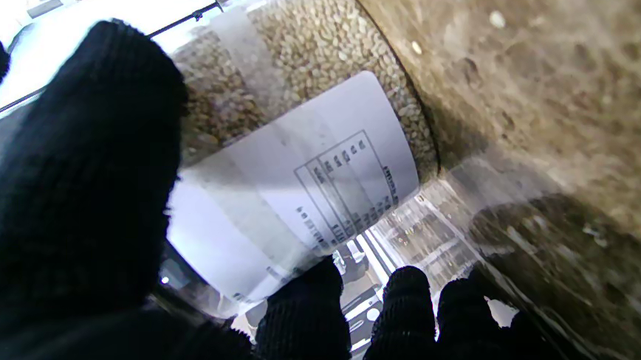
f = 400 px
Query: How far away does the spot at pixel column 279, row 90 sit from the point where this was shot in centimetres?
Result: Around 9.9cm.
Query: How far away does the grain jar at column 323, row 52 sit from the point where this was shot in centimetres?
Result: Around 10.0cm.
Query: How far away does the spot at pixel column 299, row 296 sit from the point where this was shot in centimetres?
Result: Around 12.3cm.
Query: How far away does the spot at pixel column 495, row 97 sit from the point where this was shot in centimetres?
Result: Around 7.0cm.
